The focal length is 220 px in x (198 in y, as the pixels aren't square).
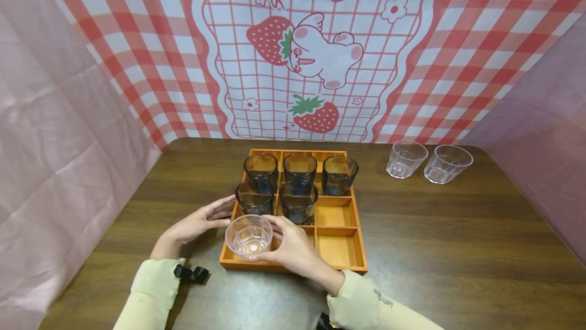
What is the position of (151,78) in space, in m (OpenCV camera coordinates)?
(-0.348, -0.243, 0.567)

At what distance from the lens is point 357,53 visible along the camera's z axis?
0.477 metres

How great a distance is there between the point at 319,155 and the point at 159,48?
483 mm

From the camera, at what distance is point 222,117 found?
67.1cm

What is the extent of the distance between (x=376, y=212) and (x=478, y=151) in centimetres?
43.7

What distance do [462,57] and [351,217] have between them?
1.527 ft

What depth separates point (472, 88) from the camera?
0.550 meters

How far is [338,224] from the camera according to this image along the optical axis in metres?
0.509

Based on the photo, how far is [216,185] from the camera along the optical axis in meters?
0.601

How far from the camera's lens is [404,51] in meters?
0.476

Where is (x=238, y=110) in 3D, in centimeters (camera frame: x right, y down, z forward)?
(-14.4, -17.3, 64.4)

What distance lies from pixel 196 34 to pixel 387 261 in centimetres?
65.7

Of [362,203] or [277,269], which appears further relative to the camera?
[362,203]

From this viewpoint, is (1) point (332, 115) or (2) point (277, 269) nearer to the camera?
(2) point (277, 269)

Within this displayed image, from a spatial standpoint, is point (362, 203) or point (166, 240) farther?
point (362, 203)

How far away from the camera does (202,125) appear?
27.62 inches

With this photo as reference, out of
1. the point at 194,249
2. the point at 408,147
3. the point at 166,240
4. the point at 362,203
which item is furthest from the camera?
the point at 408,147

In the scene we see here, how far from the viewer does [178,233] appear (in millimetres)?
411

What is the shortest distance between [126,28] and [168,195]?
422mm

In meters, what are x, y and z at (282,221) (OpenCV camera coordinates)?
(-0.010, 0.111, 0.388)

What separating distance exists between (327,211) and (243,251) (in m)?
0.218

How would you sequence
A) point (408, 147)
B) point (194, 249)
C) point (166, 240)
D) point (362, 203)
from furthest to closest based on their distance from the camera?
point (408, 147)
point (362, 203)
point (194, 249)
point (166, 240)

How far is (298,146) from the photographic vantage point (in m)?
0.744
